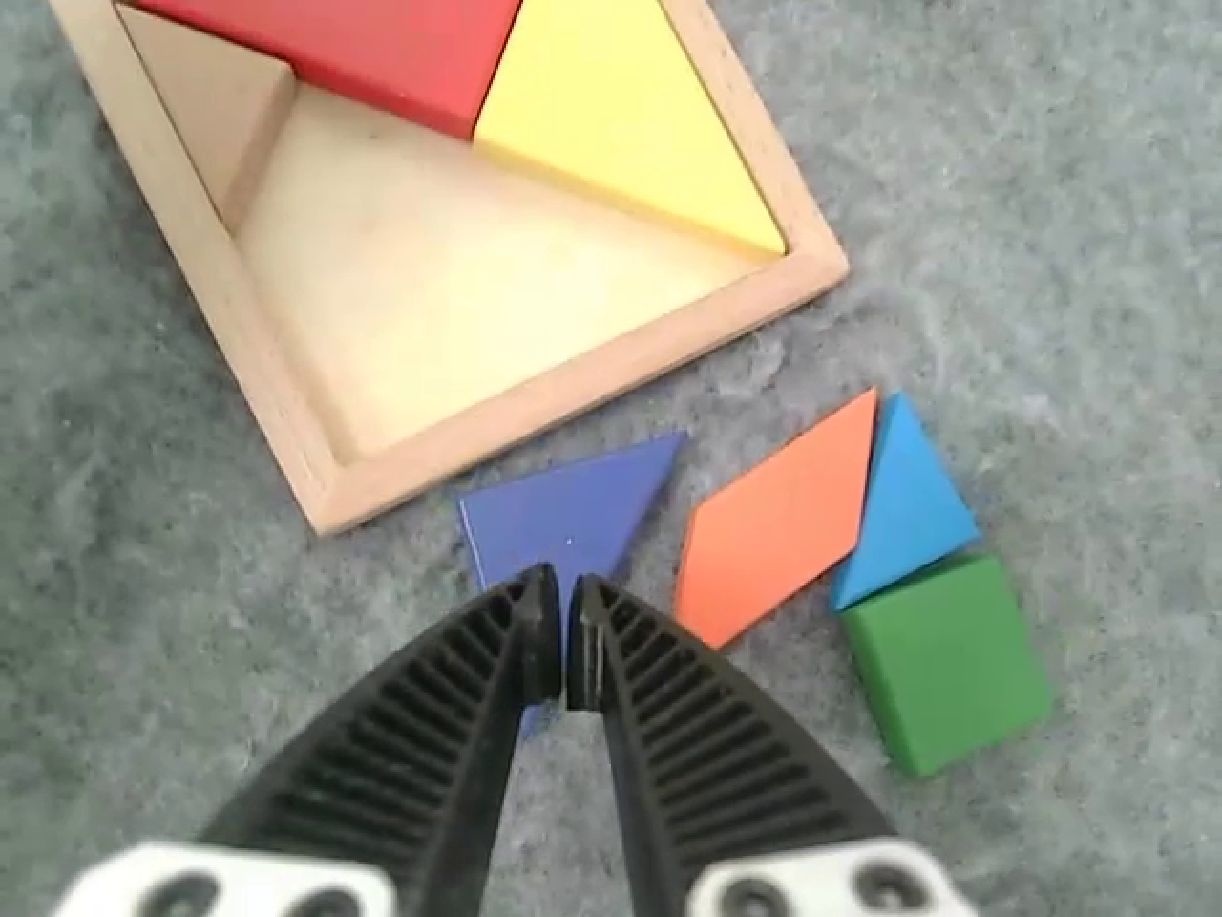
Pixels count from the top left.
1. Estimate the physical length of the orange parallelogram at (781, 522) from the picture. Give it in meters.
0.051 m.
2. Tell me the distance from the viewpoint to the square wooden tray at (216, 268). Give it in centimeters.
16.3 cm.
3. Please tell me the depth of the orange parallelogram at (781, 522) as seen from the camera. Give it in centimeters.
17.6 cm.
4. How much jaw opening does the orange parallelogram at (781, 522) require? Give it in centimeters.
2.5 cm.
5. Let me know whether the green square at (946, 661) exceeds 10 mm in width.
Yes.
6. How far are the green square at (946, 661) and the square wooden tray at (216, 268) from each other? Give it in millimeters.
163 mm.
